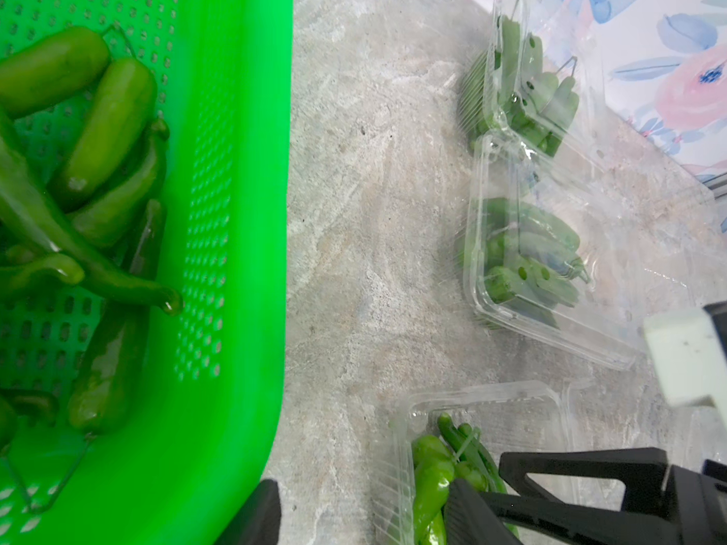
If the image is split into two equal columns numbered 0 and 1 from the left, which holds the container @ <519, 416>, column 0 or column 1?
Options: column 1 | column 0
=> column 1
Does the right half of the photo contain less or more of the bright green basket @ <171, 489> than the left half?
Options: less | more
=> less
